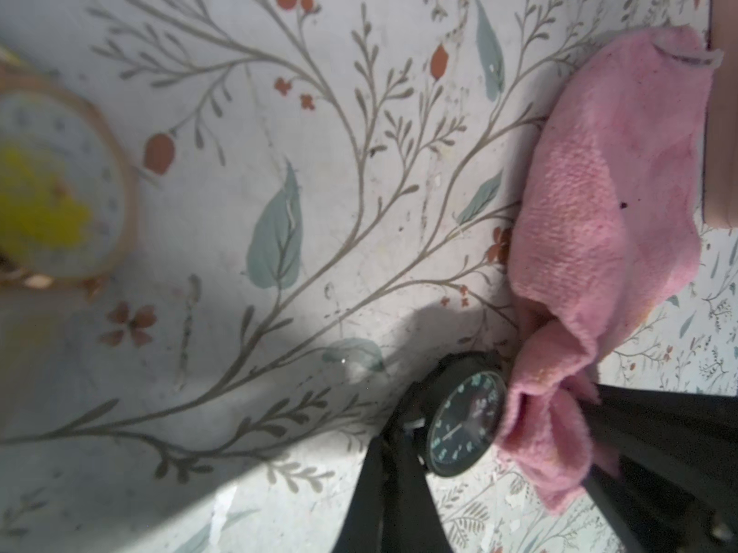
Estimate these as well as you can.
The picture puts the black watch @ 467,416 at a depth of 11.2 centimeters.
When the spot at 339,134 and the spot at 571,202 are compared by distance to the camera, the closer is the spot at 339,134.
The z-distance from the camera to the spot at 469,308 is 12.7 centimeters.
The black watch @ 467,416 lies at a distance from the spot at 575,207 of about 8.3 centimeters.
Comparing how far the spot at 124,222 and the spot at 575,207 are from the camera, the nearer is the spot at 124,222.
